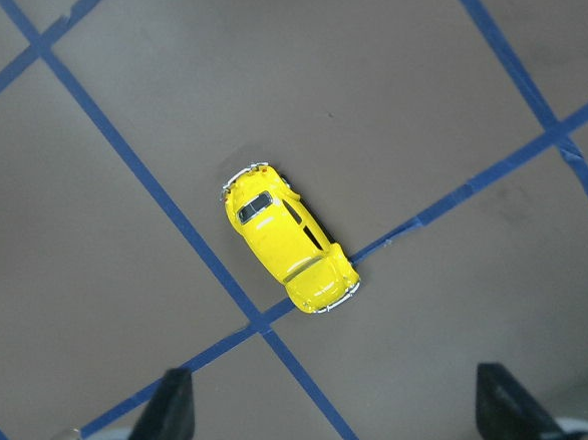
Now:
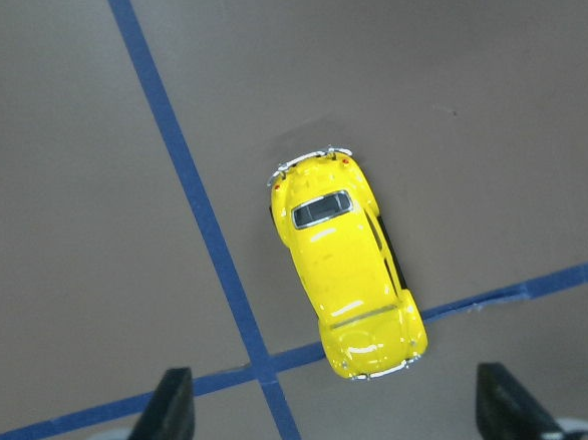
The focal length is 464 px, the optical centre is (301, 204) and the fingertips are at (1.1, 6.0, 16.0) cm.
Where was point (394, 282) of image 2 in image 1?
[319, 240]
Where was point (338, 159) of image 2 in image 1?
[260, 170]
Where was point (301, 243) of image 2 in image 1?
[248, 232]
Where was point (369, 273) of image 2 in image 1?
[295, 239]
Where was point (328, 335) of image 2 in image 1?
[288, 288]
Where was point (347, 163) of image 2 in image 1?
[266, 171]
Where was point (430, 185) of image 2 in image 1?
[330, 169]
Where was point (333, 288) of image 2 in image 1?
[275, 256]
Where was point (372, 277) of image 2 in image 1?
[297, 241]
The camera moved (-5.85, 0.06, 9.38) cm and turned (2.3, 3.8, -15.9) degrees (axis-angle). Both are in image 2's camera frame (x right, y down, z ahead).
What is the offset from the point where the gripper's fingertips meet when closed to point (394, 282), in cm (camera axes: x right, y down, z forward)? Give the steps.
Match in image 1: (319, 240)
Lens distortion: small
Corrected for the turn = (319, 240) rotated by (-2.3, -3.8, 15.9) degrees = (275, 258)
Shift in x = 275 - 394 = -119 px
Pixels from centre = 275 - 301 = -26 px
Depth = (focal length · move right - pixels from centre · move ahead) / shift = (464 · (-5.85) - (-26) · 9.38) / (-119) = (-2714.4 - (-243.88)) / (-119) = -2470.52 / (-119) = 20.8 cm
Right of the camera = (x - centre x) · depth / focal length = (394 - 301) · 20.8 / 464 = 4.2 cm
Down from the camera = (y - centre y) · depth / focal length = (282 - 204) · 20.8 / 464 = 3.5 cm
From the fingertips = (right, down, depth) - fingertips = (4.2, 3.5, 20.8) - (1.1, 6.0, 16.0) = (3.1, -2.5, 4.8) cm
Between the fingers? no
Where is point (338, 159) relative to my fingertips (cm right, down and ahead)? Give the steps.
Match in image 1: (260, 170)
Lens distortion: small
Corrected for the turn = (260, 170) rotated by (-2.3, -3.8, 15.9) degrees = (238, 174)
Shift in x = 238 - 338 = -100 px
Pixels from centre = 238 - 301 = -63 px
Depth = (focal length · move right - pixels from centre · move ahead) / shift = (464 · (-5.85) - (-63) · 9.38) / (-100) = (-2714.4 - (-590.94)) / (-100) = -2123.46 / (-100) = 21.2 cm
Right of the camera = (x - centre x) · depth / focal length = (338 - 301) · 21.2 / 464 = 1.7 cm
Down from the camera = (y - centre y) · depth / focal length = (159 - 204) · 21.2 / 464 = -2.1 cm
From the fingertips = (right, down, depth) - fingertips = (1.7, -2.1, 21.2) - (1.1, 6.0, 16.0) = (0.6, -8.1, 5.2) cm
Between the fingers? no
